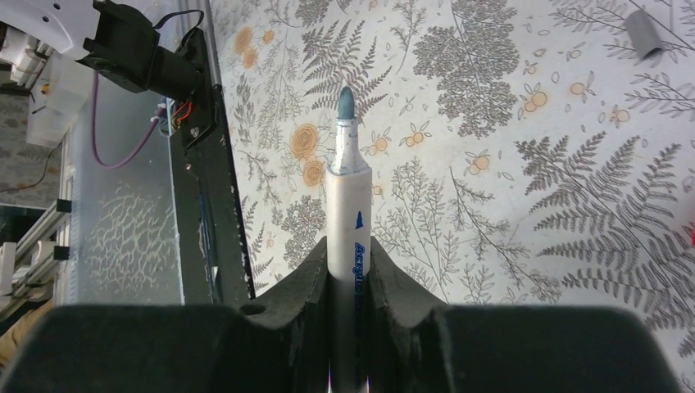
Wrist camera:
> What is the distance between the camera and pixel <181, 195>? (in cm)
It's 50.3 cm away.
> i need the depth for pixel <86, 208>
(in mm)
Somewhere near 702 mm.
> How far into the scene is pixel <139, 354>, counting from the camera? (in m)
Approximately 0.031 m.
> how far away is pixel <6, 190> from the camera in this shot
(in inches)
I'd estimate 70.8 in.
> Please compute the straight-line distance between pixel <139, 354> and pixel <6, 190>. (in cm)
roughly 248.5 cm
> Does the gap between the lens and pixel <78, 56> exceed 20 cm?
yep
